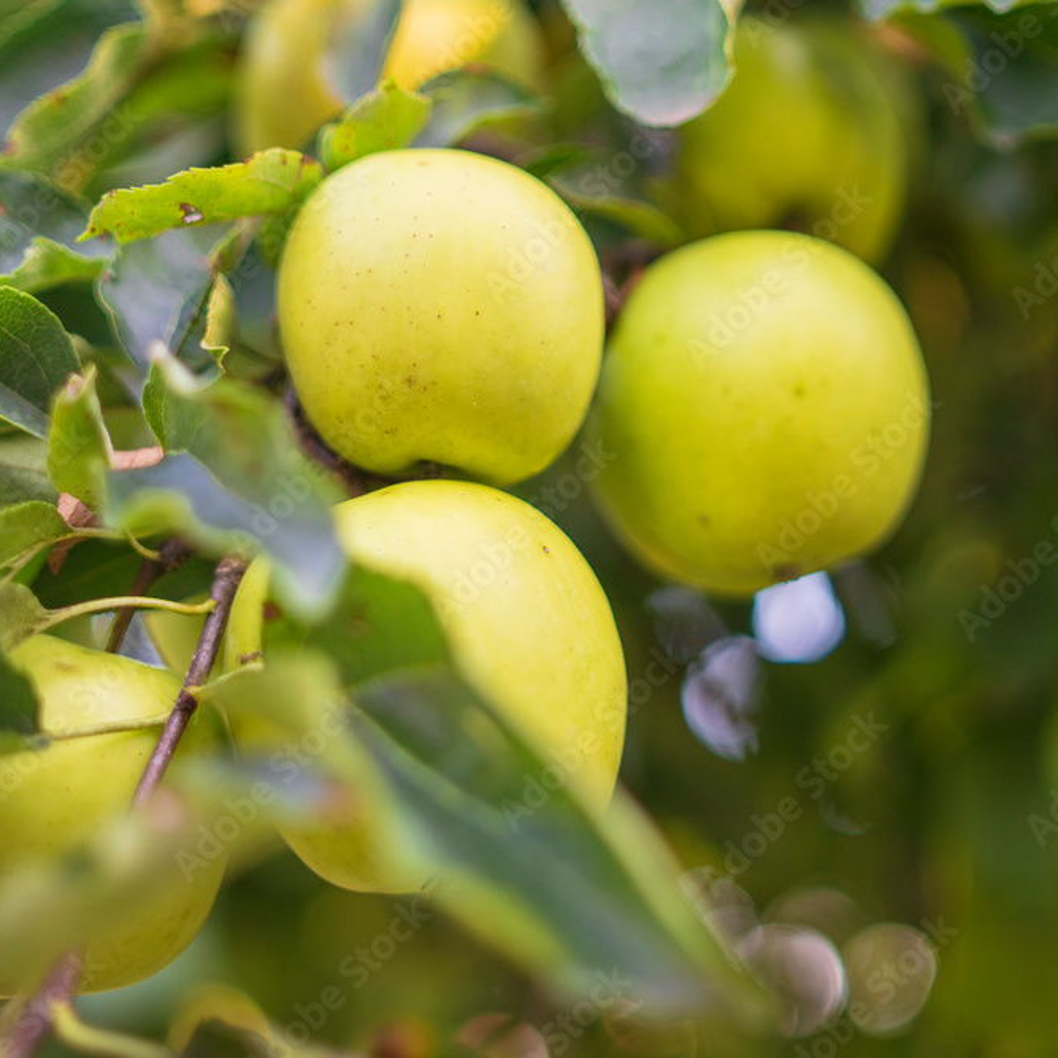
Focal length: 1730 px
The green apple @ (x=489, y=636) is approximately 7.2 centimetres in width.
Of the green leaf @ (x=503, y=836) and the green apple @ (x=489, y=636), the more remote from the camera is the green apple.
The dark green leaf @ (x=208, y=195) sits 33.2 centimetres from the camera.
